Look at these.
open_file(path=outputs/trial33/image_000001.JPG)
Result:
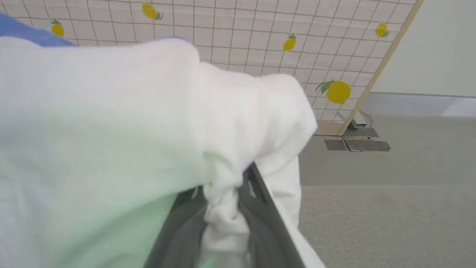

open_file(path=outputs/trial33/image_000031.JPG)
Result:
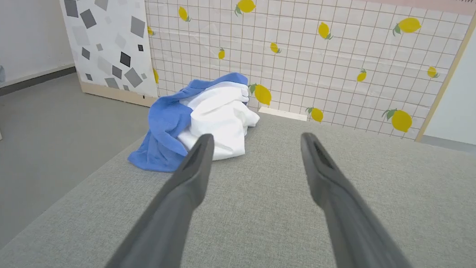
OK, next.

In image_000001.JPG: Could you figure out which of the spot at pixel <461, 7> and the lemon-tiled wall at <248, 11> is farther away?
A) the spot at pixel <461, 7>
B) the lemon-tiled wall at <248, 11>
A)

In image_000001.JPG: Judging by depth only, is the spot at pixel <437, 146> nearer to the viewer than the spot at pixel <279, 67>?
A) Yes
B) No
B)

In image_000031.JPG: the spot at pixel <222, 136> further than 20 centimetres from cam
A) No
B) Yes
B)

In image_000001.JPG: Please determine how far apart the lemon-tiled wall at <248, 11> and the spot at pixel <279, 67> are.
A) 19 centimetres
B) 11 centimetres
A)

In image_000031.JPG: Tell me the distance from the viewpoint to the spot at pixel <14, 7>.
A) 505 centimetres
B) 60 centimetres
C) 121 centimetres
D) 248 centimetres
C)

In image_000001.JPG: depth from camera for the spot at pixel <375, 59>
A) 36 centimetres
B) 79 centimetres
B)

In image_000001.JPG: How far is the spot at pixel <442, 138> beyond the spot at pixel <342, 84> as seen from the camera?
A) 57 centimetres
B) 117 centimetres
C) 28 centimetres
C)

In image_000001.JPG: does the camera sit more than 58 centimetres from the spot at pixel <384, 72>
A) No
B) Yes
B)

